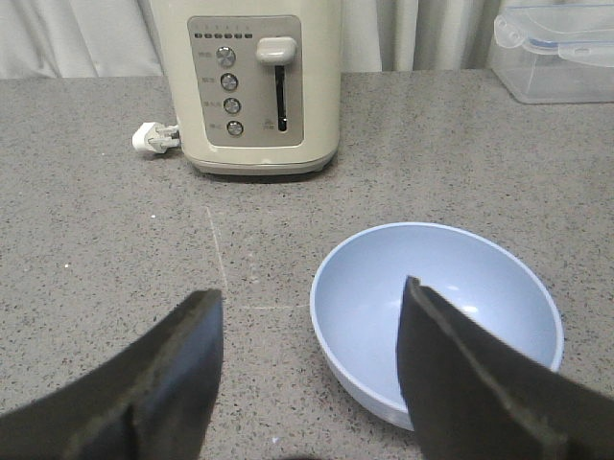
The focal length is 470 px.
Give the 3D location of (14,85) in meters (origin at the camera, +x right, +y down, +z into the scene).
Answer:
(-0.379, -0.159, 0.614)

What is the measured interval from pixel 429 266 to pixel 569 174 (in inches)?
8.57

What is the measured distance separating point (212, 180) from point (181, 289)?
13.4 centimetres

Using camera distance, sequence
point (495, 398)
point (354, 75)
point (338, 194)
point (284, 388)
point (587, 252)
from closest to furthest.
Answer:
point (495, 398)
point (284, 388)
point (587, 252)
point (338, 194)
point (354, 75)

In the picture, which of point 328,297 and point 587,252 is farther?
point 587,252

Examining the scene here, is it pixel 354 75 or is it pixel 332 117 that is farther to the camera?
pixel 354 75

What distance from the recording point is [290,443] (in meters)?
0.258

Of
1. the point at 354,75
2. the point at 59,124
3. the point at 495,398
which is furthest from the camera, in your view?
the point at 354,75

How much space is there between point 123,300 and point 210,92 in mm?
172

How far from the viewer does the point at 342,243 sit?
296 millimetres

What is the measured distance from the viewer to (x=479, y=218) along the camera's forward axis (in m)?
0.398

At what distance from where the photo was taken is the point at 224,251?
372mm

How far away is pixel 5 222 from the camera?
15.88 inches

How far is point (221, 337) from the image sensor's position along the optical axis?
109 mm

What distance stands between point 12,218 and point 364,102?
1.251 ft

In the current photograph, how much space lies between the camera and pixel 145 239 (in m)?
0.385

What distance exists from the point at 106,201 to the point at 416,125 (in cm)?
32.6

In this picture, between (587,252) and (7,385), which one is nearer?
(7,385)

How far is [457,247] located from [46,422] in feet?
0.910

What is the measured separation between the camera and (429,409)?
0.319 feet

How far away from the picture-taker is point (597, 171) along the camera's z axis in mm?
448

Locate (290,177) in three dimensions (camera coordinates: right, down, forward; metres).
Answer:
(-0.017, -0.029, 0.447)

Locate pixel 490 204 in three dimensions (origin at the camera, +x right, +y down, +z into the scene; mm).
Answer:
(159, -4, 411)
